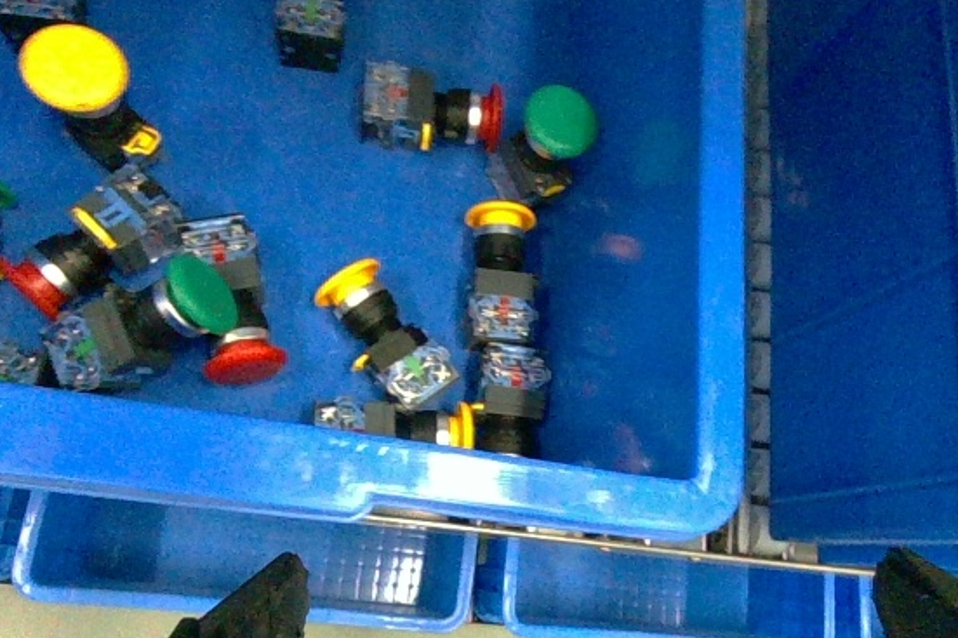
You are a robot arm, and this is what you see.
Could you estimate how far the yellow button @ column 75, row 70 is from the fingertips of the gripper in m? Answer in JSON. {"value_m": 0.316}
